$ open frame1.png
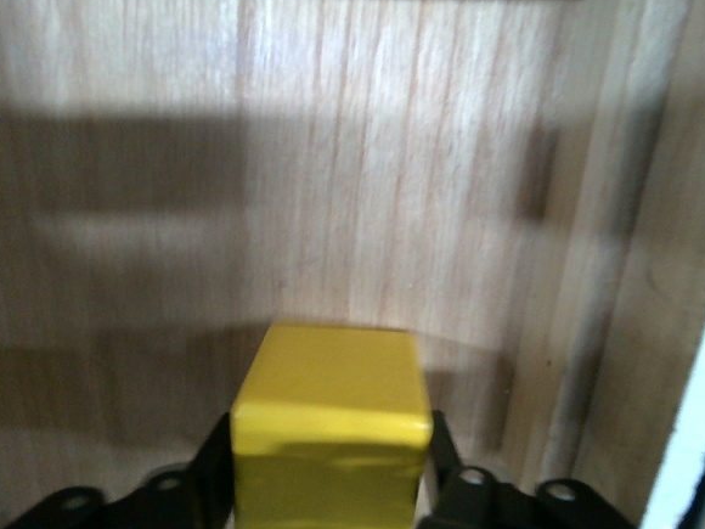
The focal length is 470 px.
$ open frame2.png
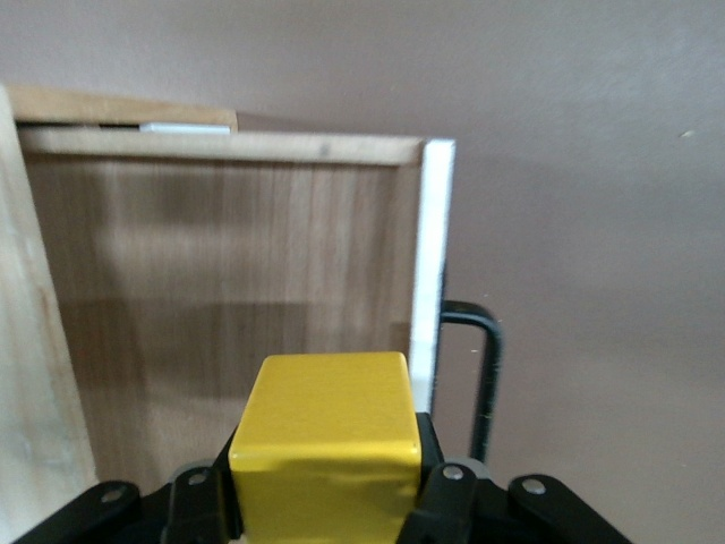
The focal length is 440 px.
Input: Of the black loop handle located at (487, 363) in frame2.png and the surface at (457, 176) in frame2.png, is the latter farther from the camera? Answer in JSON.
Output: {"answer": true}
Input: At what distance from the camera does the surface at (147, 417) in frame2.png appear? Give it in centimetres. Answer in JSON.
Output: {"answer_cm": 21.1}
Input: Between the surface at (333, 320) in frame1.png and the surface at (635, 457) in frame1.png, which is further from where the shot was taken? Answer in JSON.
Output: {"answer": "surface at (333, 320) in frame1.png"}
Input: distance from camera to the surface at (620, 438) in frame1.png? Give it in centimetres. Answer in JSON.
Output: {"answer_cm": 11.7}
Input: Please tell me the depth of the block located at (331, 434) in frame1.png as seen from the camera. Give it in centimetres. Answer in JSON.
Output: {"answer_cm": 11.4}
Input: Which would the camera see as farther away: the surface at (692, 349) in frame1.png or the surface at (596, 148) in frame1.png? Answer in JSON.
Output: {"answer": "surface at (596, 148) in frame1.png"}
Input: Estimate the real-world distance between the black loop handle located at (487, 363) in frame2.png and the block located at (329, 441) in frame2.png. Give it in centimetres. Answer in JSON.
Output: {"answer_cm": 10.7}
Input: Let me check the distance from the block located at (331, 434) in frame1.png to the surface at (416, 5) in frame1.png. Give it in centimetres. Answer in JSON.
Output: {"answer_cm": 11.6}
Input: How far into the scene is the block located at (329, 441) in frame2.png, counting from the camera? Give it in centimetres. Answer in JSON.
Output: {"answer_cm": 12.4}
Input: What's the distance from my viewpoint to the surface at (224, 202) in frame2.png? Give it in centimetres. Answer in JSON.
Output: {"answer_cm": 18.2}
